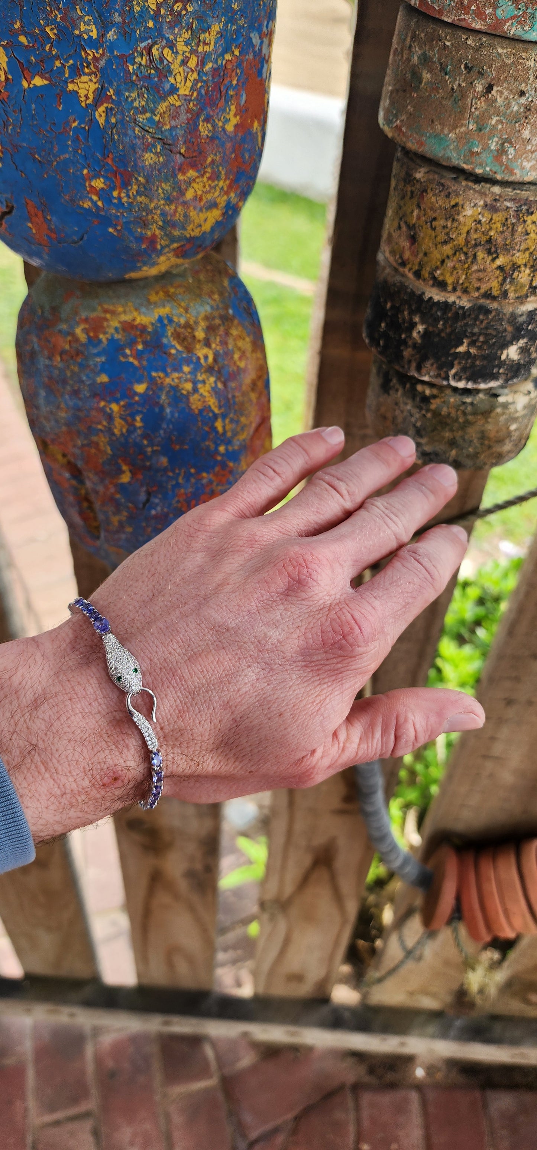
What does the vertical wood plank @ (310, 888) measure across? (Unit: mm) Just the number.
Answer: 82
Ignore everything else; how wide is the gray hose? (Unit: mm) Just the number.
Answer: 18
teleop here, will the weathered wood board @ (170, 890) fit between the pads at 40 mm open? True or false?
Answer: False.
